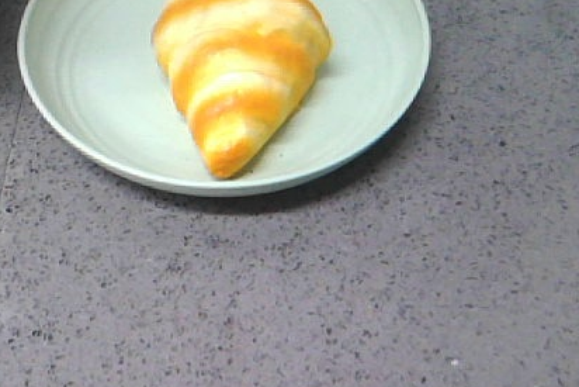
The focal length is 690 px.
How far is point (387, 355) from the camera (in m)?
0.279
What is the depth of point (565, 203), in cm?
31.3
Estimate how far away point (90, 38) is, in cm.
36.6
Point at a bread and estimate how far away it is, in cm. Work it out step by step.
Location: (242, 45)
Opposite edges: (167, 3), (291, 111)
Size in the image = √((291 − 167)² + (111 − 3)²) = 164 px
Physical size ≈ 7.7 cm
Distance = focal length × physical size / size in the image = 690 × 7.7 / 164 = 32.4 cm
